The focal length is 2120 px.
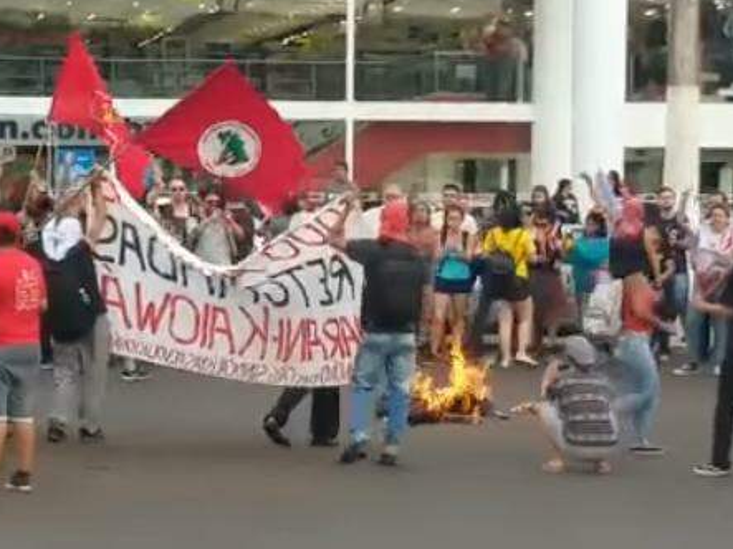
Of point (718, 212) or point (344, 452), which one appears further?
point (718, 212)

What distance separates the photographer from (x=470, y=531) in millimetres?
11803

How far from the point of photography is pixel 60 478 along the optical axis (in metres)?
13.7

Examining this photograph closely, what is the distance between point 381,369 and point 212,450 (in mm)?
1527

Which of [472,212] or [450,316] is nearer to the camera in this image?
[450,316]

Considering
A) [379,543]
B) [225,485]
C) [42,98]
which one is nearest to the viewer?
[379,543]

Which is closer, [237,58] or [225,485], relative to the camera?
[225,485]

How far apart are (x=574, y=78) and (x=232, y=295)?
24.6m

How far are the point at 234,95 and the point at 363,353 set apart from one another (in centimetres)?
256

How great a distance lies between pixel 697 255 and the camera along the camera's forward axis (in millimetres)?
22283

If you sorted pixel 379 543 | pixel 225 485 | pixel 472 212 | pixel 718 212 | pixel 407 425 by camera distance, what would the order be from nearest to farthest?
pixel 379 543 → pixel 225 485 → pixel 407 425 → pixel 718 212 → pixel 472 212

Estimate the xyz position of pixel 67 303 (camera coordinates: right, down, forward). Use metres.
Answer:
(-2.21, 0.21, 15.60)

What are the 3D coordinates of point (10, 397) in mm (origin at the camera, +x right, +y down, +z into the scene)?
(-2190, 759, 13032)

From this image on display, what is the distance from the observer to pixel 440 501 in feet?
42.5

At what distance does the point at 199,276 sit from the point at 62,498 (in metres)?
3.06

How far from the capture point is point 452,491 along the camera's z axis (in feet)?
44.0

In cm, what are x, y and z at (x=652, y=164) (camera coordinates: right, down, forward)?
(592, -228, 4376)

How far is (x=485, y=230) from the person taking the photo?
2337 cm

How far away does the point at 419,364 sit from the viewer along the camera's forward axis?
2214 centimetres

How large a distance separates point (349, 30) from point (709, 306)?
88.1 ft

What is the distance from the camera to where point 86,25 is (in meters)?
43.2

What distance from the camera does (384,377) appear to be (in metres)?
14.8

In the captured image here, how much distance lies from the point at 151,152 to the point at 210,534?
5997mm
